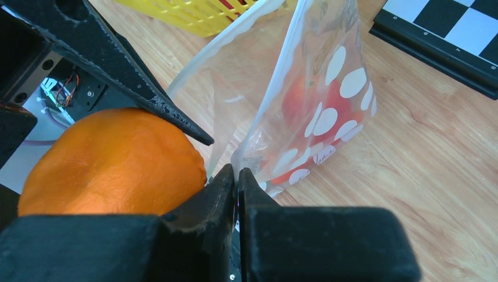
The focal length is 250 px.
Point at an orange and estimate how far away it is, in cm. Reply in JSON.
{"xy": [121, 165], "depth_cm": 8.3}
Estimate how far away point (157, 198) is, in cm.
8.6
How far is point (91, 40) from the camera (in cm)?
8.1
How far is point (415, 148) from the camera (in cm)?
30.3
